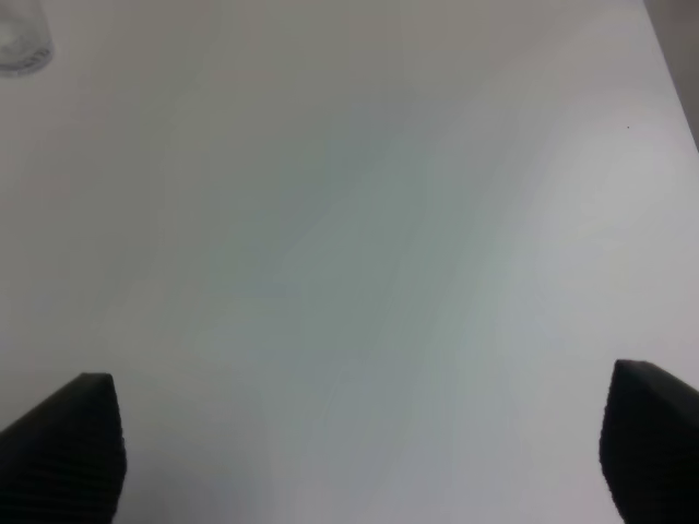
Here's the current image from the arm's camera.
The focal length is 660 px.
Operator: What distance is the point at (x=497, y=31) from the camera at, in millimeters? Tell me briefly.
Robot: Roughly 499mm.
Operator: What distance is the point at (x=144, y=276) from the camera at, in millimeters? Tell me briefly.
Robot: Roughly 349mm.
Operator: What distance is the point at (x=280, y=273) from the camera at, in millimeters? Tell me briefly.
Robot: Roughly 361mm.
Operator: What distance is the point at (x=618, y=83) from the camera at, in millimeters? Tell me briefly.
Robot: Roughly 483mm.
